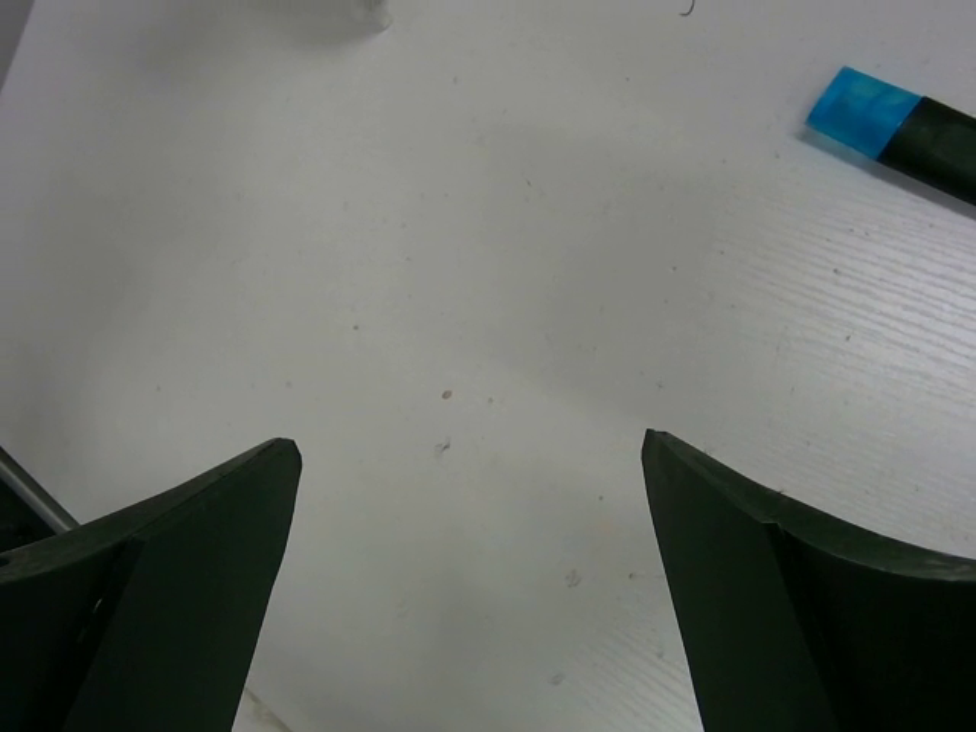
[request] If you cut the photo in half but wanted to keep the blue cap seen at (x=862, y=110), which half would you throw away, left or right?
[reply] Left
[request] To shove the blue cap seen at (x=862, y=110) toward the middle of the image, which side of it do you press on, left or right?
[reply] Right
